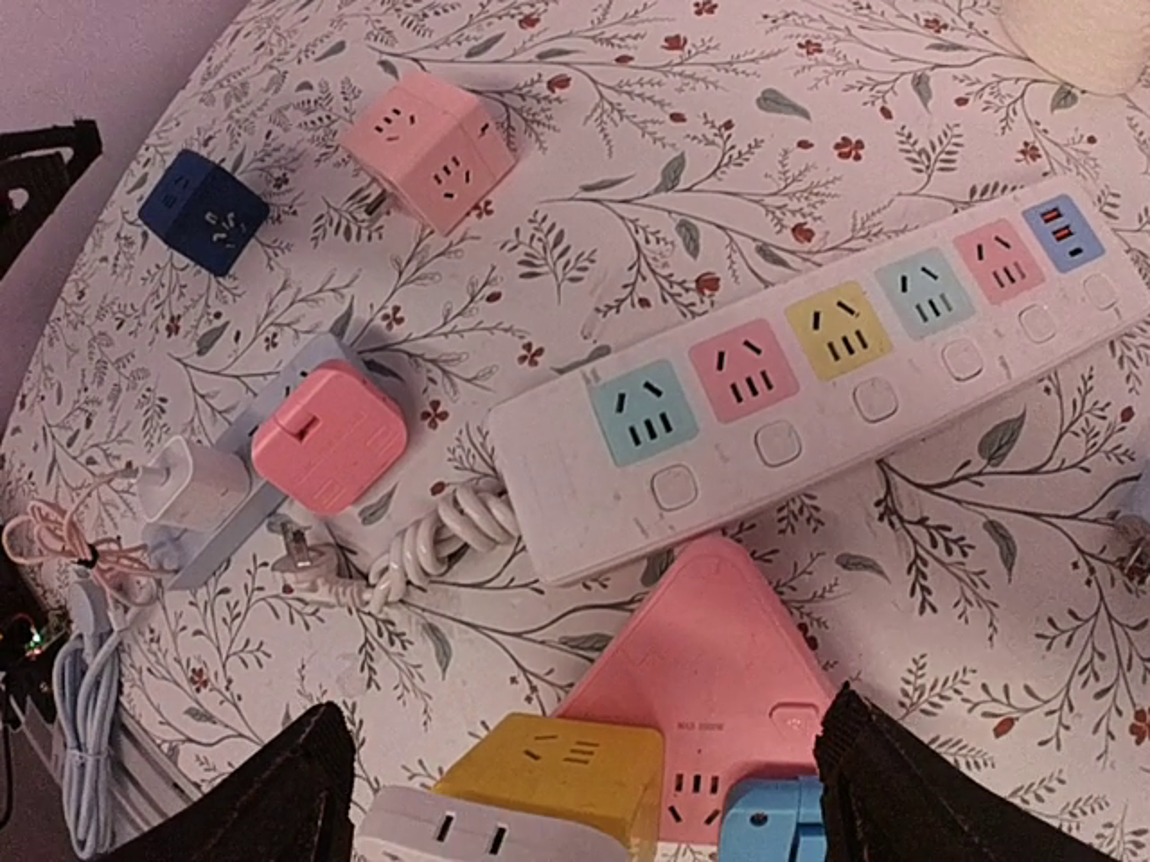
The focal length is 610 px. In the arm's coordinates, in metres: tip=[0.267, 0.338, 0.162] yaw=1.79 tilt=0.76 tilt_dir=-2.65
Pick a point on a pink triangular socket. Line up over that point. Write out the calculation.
Pink triangular socket: pixel (719, 683)
Spot straight below the gripper: (665, 668)
Error right in the image ≈ 0.018 m
Error up in the image ≈ -0.006 m
Image right, in the arm's axes = (cos(yaw), sin(yaw)) = (cos(1.79), sin(1.79)) = (-0.217, 0.976)
Image up, in the arm's axes = (-sin(yaw), cos(yaw)) = (-0.976, -0.217)
Move = error right × image right + error up × image up = 0.018 × (-0.217, 0.976) + (-0.006) × (-0.976, -0.217) = (0.002, 0.019) m
New position = tip + move = (0.267, 0.338) + (0.002, 0.019) = (0.269, 0.357) m
Length of the move = √(0.002² + 0.019²) = 0.019 m
Lined up already (within 0.02 m)? 0.019 < 0.02, so yes
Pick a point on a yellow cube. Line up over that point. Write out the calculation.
Yellow cube: pixel (575, 774)
Spot straight below the gripper: (665, 668)
Error right in the image ≈ -0.022 m
Error up in the image ≈ -0.029 m
Image right, in the arm's axes = (cos(yaw), sin(yaw)) = (cos(1.79), sin(1.79)) = (-0.217, 0.976)
Image up, in the arm's axes = (-sin(yaw), cos(yaw)) = (-0.976, -0.217)
Move = error right × image right + error up × image up = -0.022 × (-0.217, 0.976) + (-0.029) × (-0.976, -0.217) = (0.033, -0.015) m
New position = tip + move = (0.267, 0.338) + (0.033, -0.015) = (0.300, 0.323) m
Length of the move = √(0.033² + (-0.015)²) = 0.036 m
Lined up already (within 0.02 m)? 0.036 ≥ 0.02, so no
